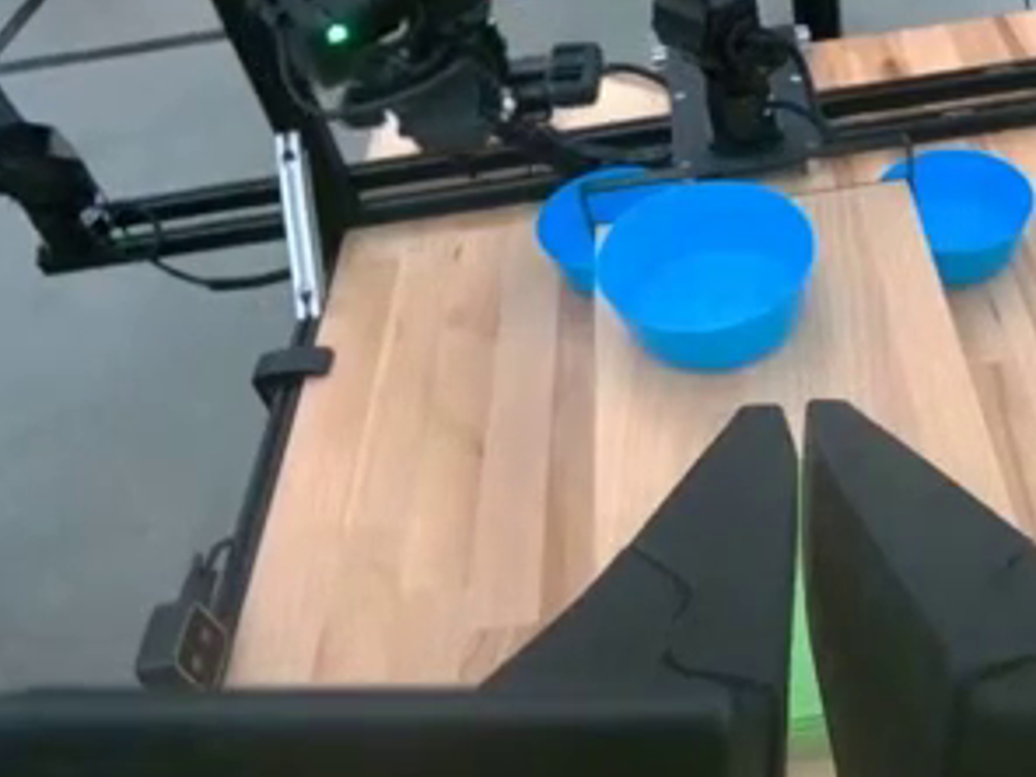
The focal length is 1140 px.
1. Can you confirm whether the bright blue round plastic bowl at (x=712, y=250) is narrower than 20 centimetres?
Yes
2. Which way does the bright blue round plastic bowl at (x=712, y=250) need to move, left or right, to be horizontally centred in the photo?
left
